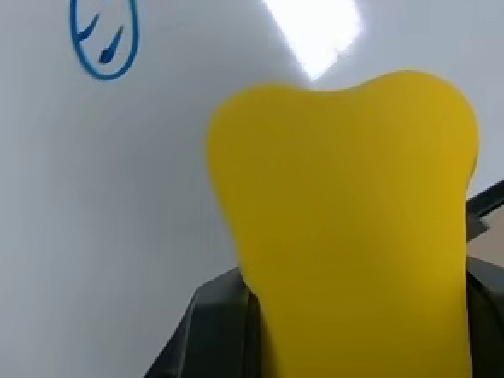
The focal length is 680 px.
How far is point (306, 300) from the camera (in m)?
0.083
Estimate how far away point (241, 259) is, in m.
0.086
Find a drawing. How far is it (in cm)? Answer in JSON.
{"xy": [103, 19], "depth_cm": 17.1}
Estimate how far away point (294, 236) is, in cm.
8.5
